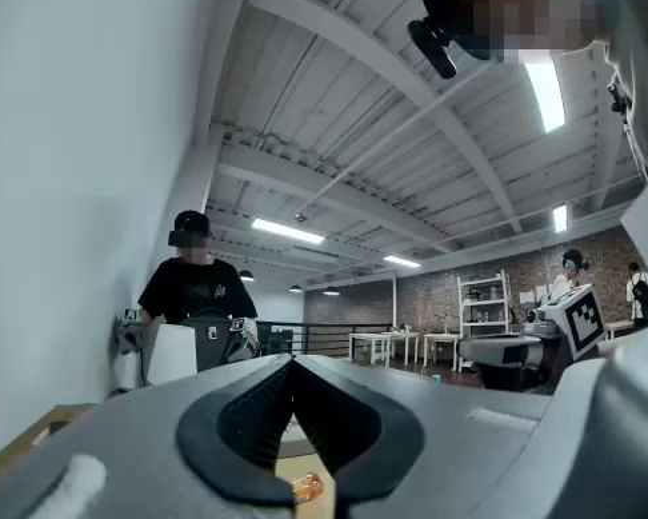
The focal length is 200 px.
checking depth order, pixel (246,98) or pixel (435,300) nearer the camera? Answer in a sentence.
Checking pixel (246,98) against pixel (435,300), the one with less depth is pixel (246,98).
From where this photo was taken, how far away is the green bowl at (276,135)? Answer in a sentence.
I can't see the green bowl here.
